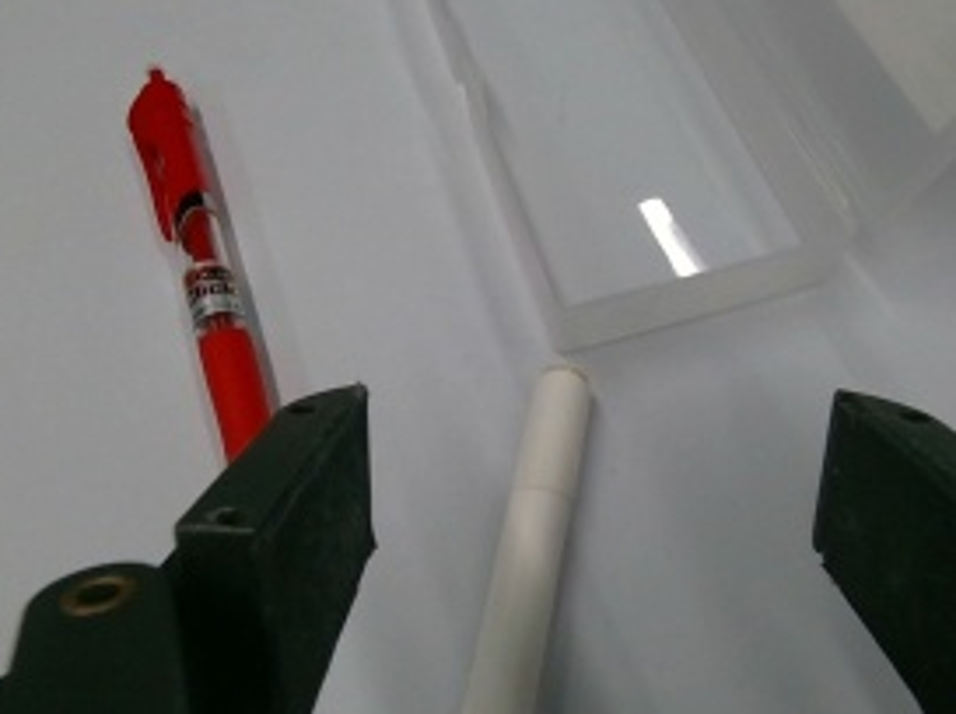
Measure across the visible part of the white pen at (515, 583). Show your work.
Actual size ≈ 1.3 cm
Opposite edges: (491, 579), (557, 592)
Apparent size = √((557 - 491)² + (592 - 579)²) = 67 px
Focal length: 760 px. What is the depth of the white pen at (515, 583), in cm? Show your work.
Distance from the camera = focal length × actual size / apparent size = 760 × 1.3 / 67 = 14.7 cm
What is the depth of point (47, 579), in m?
0.156
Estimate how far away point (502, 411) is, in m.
0.169
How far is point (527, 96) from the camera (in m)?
0.212
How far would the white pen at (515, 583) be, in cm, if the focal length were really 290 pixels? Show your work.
Distance from the camera = focal length × actual size / apparent size = 290 × 1.3 / 67 = 5.6 cm
